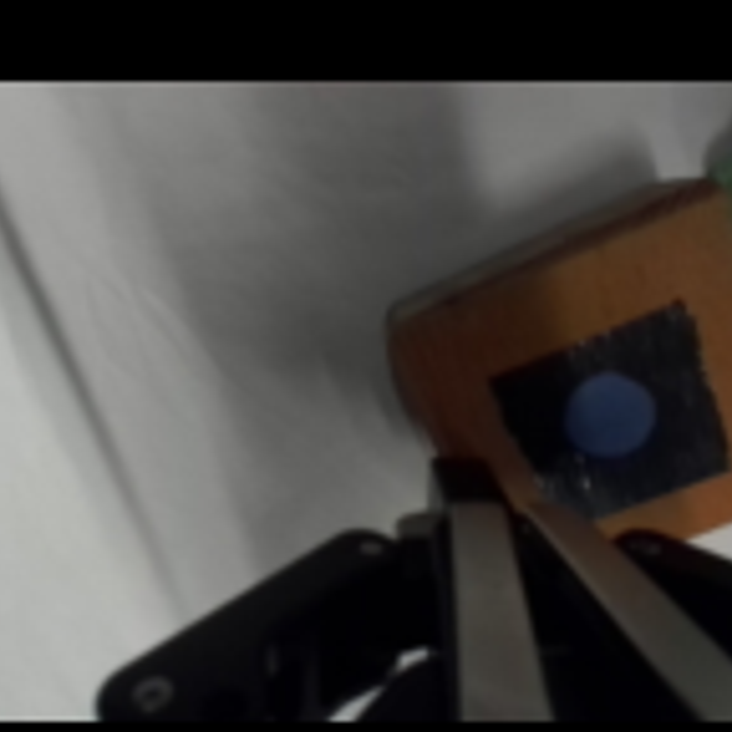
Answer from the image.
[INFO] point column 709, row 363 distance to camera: 16.1 centimeters.
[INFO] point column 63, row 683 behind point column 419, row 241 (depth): 3.2 centimeters.
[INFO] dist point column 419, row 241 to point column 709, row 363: 8.6 centimeters.
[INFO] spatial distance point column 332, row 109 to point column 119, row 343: 9.7 centimeters.
